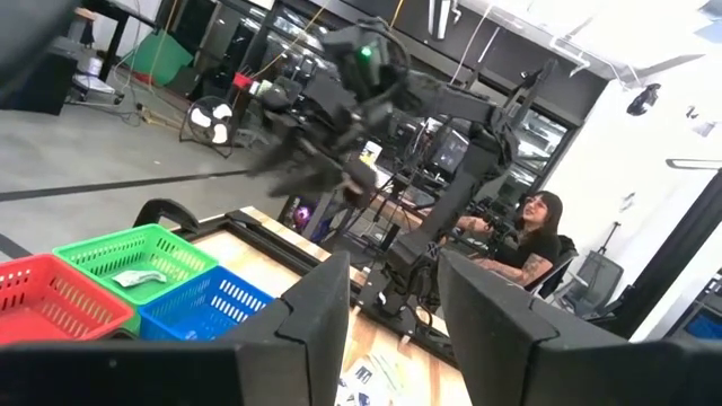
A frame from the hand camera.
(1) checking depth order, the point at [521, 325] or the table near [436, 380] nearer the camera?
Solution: Going with the point at [521, 325].
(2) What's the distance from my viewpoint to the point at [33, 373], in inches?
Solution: That's 1.4 inches.
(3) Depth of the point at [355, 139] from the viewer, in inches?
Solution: The camera is 17.8 inches from the point at [355, 139].
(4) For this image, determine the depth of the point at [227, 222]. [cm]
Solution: 72.8 centimetres or so.
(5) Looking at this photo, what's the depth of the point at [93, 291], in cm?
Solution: The camera is 35.2 centimetres from the point at [93, 291].
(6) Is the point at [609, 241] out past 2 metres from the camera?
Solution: yes
